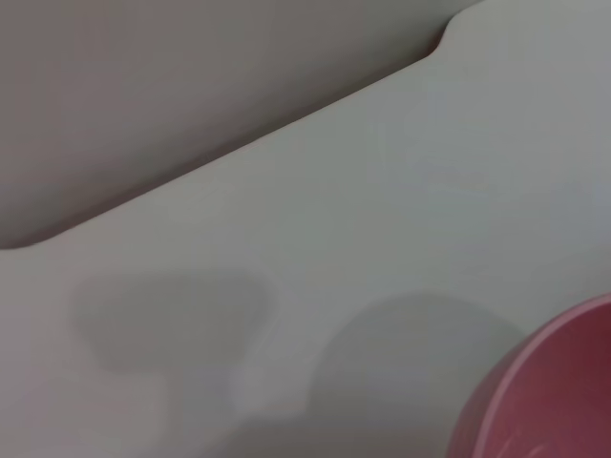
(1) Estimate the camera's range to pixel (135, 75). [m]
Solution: Approximately 0.314 metres.
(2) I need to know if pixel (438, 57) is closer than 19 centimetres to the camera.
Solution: no
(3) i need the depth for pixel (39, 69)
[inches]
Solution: It's roughly 10.8 inches from the lens.
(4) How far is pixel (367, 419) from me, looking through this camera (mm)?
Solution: It's roughly 296 millimetres from the lens.
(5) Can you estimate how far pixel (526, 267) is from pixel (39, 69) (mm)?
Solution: About 285 millimetres.
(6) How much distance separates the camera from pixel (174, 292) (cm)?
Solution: Maybe 31.9 centimetres.
